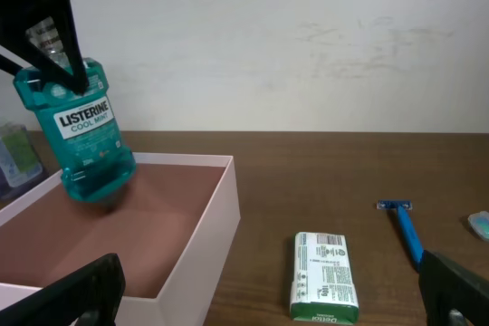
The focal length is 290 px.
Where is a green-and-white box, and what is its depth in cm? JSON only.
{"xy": [323, 294], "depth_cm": 24.7}
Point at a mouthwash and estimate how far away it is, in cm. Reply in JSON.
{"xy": [76, 118], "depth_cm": 26.8}
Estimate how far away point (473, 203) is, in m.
0.39
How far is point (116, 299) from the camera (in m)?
0.09
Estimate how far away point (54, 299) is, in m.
0.07
